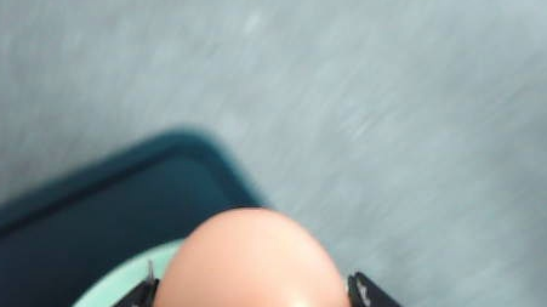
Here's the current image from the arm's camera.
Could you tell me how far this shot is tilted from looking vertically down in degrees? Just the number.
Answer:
35
